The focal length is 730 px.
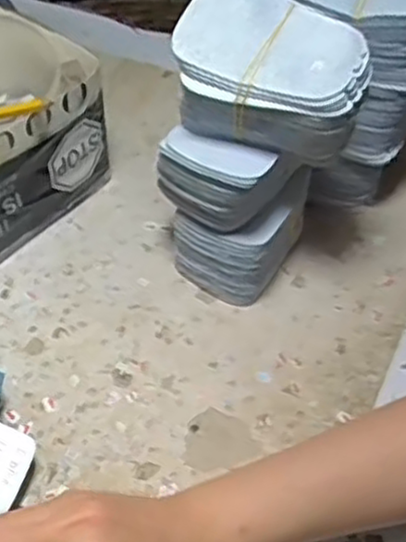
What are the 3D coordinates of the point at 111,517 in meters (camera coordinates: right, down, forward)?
(-0.039, 0.107, 0.303)

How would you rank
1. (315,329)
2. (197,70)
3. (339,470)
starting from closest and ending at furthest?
(339,470)
(197,70)
(315,329)

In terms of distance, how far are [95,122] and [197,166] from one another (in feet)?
0.40

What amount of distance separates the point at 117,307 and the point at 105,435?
0.319ft

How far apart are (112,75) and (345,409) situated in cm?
38.5

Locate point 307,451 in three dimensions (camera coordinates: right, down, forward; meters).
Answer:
(0.053, 0.093, 0.374)

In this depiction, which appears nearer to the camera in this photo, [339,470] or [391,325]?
[339,470]

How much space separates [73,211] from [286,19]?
0.22 m

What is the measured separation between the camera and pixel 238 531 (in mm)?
345

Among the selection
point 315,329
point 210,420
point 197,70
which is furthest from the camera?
point 315,329

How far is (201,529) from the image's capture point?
0.34 m

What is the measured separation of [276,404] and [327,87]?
0.608 feet

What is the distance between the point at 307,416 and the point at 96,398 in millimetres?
132

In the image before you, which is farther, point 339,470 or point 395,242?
point 395,242

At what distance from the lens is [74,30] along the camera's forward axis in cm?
70.3

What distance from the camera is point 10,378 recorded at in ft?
1.51

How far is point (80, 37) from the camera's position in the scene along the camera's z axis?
702 millimetres

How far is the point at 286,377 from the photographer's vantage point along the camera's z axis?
472mm

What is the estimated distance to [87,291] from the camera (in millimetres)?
509

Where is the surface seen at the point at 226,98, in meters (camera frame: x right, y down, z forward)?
(0.010, -0.089, 0.412)

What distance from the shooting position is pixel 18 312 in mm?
496

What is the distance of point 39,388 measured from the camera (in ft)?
1.50

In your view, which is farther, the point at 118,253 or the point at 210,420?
the point at 118,253
